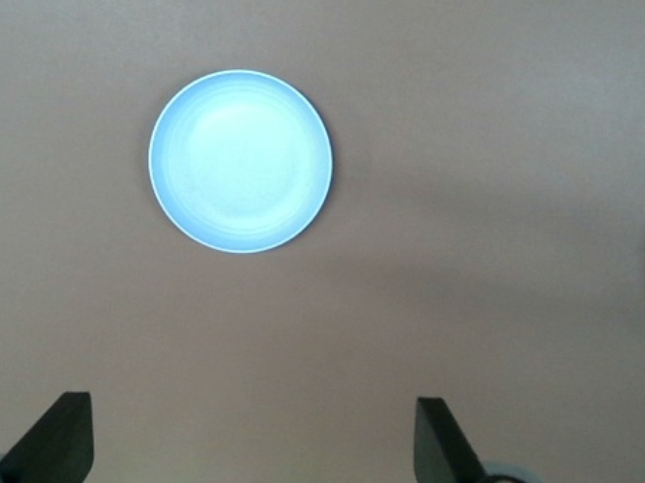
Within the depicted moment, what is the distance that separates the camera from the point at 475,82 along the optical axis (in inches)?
23.43

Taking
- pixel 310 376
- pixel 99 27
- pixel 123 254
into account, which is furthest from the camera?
pixel 310 376

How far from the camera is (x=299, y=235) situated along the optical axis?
0.63 m

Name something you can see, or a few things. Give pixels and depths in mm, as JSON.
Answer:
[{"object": "pale blue round plate", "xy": [239, 160], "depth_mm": 606}]

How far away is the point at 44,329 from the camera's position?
2.159 ft

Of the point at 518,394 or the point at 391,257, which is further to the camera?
the point at 518,394

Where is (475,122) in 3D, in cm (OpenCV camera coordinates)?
(16.7, -13.1, 60.6)

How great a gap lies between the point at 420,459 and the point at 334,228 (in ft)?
1.62

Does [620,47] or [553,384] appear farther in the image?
[553,384]

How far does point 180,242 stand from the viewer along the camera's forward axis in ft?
2.08

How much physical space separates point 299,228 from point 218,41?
22.0 centimetres

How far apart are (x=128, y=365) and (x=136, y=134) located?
286 millimetres

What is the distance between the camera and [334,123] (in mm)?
603

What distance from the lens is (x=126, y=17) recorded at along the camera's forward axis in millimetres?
566

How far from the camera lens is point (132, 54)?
0.58 metres

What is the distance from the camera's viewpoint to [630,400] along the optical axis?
70.2 cm

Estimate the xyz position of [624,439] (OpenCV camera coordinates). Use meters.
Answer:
(0.378, 0.249, 0.717)

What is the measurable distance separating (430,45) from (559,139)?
177 millimetres
